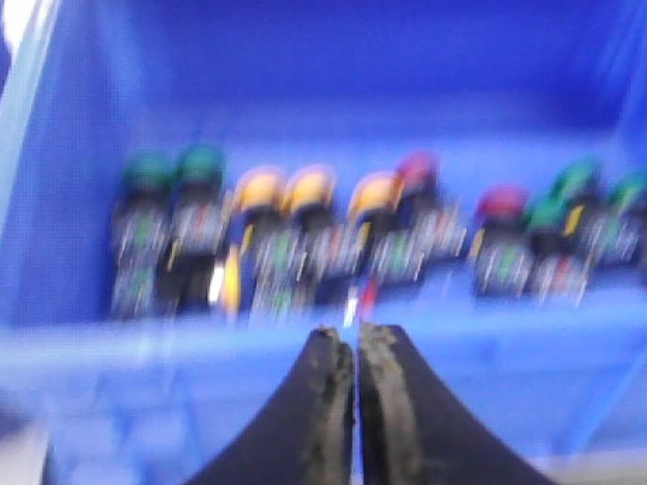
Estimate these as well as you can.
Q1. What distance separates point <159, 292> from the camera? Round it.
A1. It's roughly 17 inches from the lens.

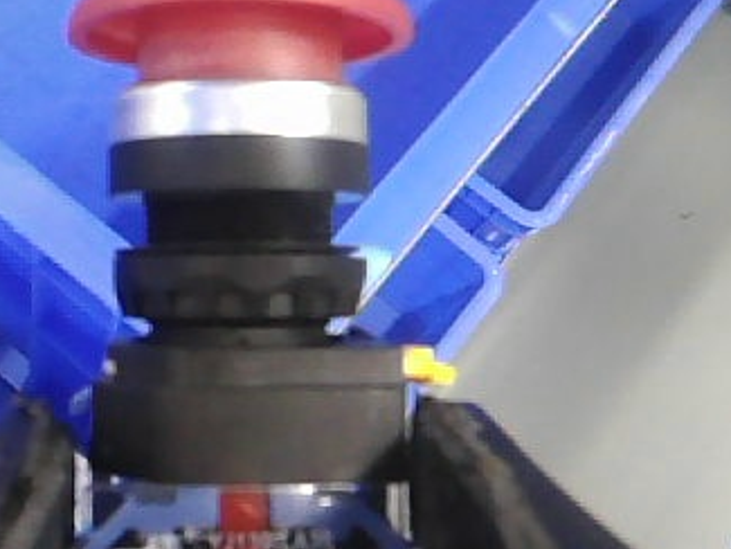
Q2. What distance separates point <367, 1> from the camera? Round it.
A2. It's roughly 5 inches from the lens.

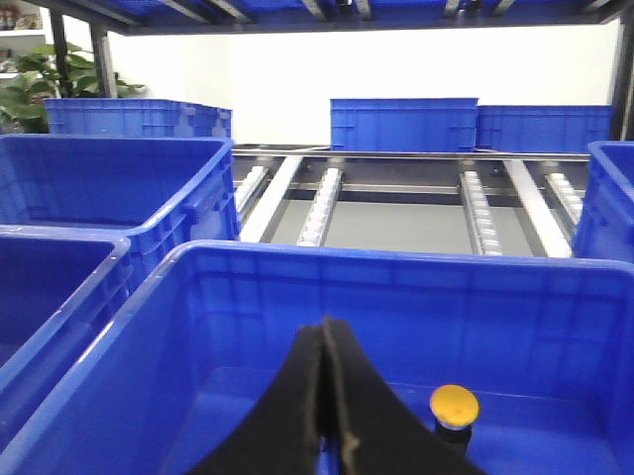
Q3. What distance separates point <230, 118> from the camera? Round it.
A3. It's roughly 83 inches from the lens.

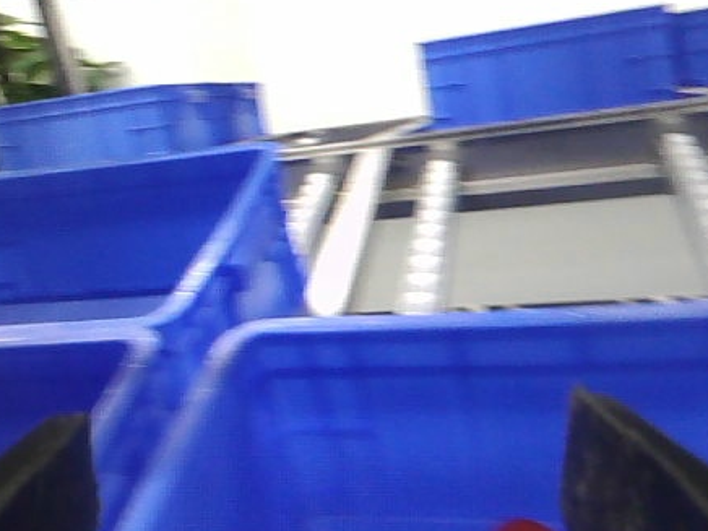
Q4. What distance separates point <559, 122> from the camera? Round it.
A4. It's roughly 43 inches from the lens.

